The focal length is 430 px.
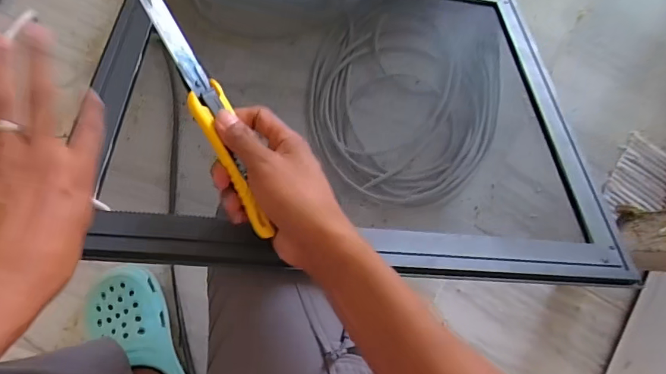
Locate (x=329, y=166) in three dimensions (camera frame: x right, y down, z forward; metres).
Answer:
(-0.005, -0.033, 0.682)

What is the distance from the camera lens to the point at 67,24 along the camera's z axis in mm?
665

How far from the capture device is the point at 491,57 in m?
0.685

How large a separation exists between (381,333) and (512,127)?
1.674ft

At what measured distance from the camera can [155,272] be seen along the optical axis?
2.069 ft

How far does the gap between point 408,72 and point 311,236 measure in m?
0.463

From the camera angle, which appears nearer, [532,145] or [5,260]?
[5,260]

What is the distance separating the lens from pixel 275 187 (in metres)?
0.296

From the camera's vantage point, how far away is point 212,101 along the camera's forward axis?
332 millimetres

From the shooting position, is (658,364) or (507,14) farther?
(658,364)

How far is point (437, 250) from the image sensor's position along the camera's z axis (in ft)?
1.402

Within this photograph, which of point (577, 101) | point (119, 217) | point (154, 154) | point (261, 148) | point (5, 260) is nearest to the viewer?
point (5, 260)

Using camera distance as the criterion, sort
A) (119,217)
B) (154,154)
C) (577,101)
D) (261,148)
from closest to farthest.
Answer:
(261,148)
(119,217)
(154,154)
(577,101)

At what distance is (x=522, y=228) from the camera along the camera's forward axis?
68.0 centimetres

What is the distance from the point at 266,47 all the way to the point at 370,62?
166mm

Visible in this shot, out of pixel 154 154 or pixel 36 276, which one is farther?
pixel 154 154

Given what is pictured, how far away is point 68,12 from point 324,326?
24.86 inches

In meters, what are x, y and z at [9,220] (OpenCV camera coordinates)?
(-0.192, 0.020, 0.253)

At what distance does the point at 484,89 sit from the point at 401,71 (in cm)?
13.4

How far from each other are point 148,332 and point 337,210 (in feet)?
1.358

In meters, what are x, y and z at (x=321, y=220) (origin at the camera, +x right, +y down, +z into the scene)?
(-0.008, 0.023, 0.292)

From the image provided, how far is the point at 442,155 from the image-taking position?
2.218 ft

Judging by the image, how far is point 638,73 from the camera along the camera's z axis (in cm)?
67.8
